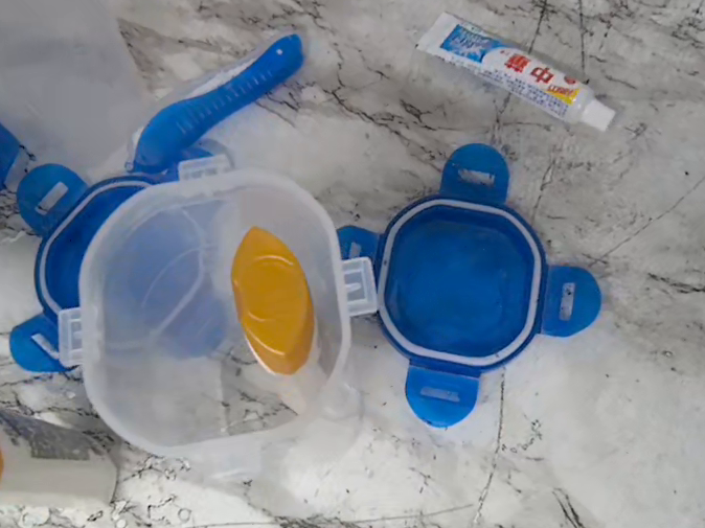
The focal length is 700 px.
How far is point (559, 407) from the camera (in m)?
0.334
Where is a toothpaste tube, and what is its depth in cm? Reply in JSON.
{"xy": [455, 41], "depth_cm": 38.0}
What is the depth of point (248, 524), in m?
0.322
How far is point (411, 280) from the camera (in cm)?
34.7
